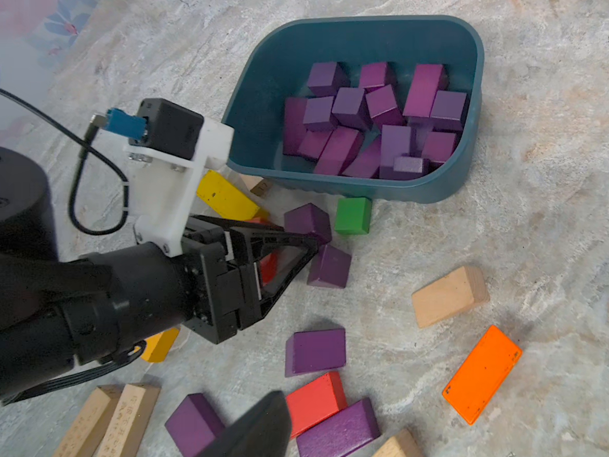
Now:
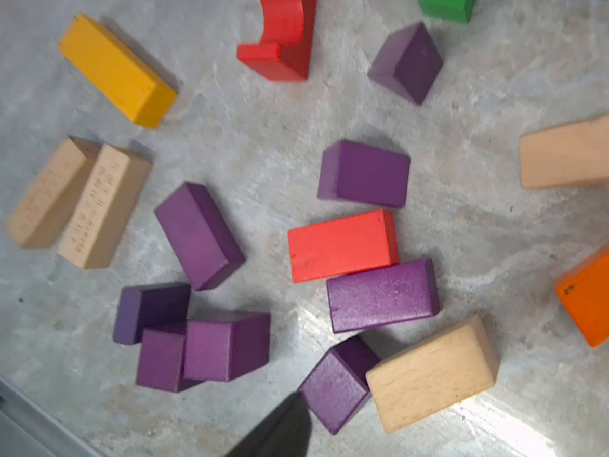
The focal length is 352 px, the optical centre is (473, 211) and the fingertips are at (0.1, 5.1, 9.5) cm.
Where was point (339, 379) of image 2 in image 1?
out of view
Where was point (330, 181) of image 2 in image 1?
[290, 363]
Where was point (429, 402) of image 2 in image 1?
out of view
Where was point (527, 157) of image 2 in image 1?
[417, 307]
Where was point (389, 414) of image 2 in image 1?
out of view
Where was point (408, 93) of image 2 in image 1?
[337, 286]
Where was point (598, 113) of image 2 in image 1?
[454, 267]
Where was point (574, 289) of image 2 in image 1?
[451, 389]
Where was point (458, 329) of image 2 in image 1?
[386, 442]
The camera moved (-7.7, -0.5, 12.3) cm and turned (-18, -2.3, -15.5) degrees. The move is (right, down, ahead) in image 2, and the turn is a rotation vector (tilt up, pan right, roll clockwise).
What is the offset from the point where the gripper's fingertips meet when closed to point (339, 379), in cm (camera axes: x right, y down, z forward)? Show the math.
Match in image 1: out of view, so can't triangulate
Estimated depth ≈ 19.2 cm
Right of the camera ≈ -7.3 cm
Down from the camera ≈ 8.6 cm
From the fingertips = (right, down, depth) - fingertips = (-7.3, 8.6, 19.2) - (0.1, 5.1, 9.5) = (-7.4, 3.5, 9.7) cm
Between the fingers? no
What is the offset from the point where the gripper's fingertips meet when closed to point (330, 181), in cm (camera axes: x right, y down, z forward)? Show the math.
Match in image 1: (290, 363)
Lens distortion: small
With the camera's turn undone = (290, 363) rotated by (18, 2.3, 15.5) degrees = (301, 197)
Parallax in x = 301 - 330 = -29 px
Pixels from centre = 301 - 473 = -172 px
Depth = (focal length × move right - pixels from centre × move ahead) / parallax = (352 × (-7.7) - (-172) × 12.3) / (-29) = (-2710.4 - (-2115.6)) / (-29) = -594.8 / (-29) = 20.5 cm
Right of the camera = (x - centre x) × depth / focal length = (330 - 473) × 20.5 / 352 = -8.3 cm
Down from the camera = (y - centre y) × depth / focal length = (181 - 211) × 20.5 / 352 = -1.7 cm
From the fingertips = (right, down, depth) - fingertips = (-8.3, -1.7, 20.5) - (0.1, 5.1, 9.5) = (-8.4, -6.8, 11.0) cm
Between the fingers? no
